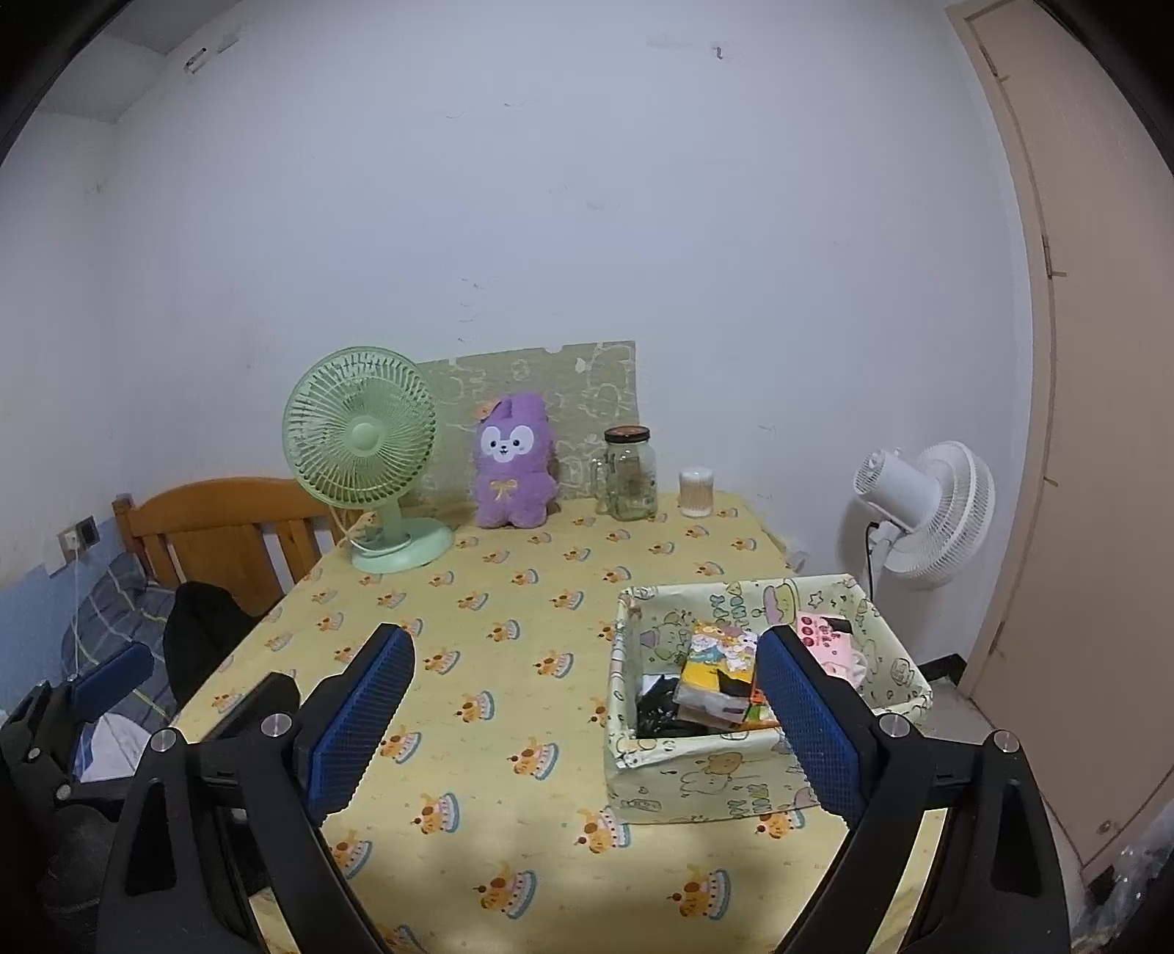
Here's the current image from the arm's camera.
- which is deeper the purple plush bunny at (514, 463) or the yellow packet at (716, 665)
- The purple plush bunny is the more distant one.
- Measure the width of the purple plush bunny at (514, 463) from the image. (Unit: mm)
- It's about 126mm across.
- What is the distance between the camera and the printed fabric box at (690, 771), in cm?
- I'd say 20.9cm.
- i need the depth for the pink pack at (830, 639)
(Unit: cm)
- Estimated at 26.3cm.
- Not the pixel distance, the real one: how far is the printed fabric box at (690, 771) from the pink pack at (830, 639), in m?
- That's roughly 0.132m.
